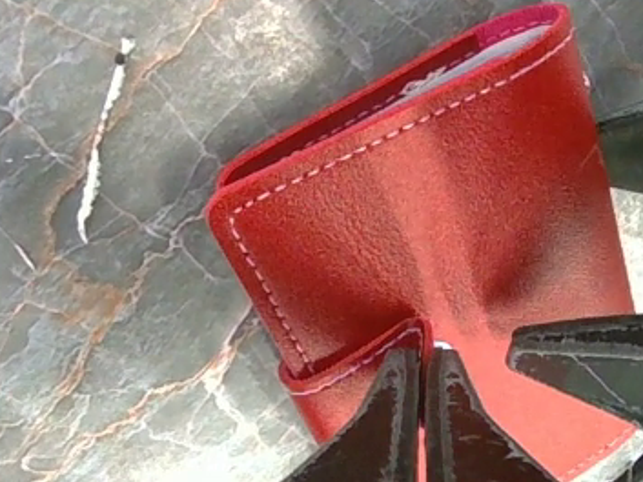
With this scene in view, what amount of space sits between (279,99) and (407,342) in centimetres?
5.1

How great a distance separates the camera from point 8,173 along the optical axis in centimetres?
13.3

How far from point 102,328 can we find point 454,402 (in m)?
0.069

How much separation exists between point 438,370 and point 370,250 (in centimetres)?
2.5

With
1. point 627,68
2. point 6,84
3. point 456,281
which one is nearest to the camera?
point 6,84

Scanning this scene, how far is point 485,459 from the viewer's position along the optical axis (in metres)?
0.090

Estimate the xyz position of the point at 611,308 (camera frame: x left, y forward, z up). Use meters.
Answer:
(-0.064, 0.166, -0.015)

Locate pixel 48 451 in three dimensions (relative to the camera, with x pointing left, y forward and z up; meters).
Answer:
(0.050, 0.152, -0.039)

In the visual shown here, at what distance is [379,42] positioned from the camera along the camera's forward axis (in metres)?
0.148

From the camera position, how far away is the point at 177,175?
0.143 m

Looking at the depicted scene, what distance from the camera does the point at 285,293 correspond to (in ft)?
0.461

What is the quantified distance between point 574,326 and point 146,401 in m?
0.082

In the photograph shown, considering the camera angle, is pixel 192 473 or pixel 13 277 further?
pixel 192 473

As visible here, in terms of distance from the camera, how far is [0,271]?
5.43 inches

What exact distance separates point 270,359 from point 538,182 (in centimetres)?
6.4

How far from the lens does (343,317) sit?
0.476 feet

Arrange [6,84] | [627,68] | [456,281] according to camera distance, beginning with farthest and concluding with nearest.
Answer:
[627,68], [456,281], [6,84]

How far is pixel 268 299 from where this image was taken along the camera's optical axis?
0.140 meters

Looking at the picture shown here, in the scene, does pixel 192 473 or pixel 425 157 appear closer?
pixel 425 157

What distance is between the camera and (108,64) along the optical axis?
0.133m

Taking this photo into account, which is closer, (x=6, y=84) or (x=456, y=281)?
(x=6, y=84)

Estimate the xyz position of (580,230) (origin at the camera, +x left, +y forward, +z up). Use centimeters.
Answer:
(-5.2, 15.5, 0.2)
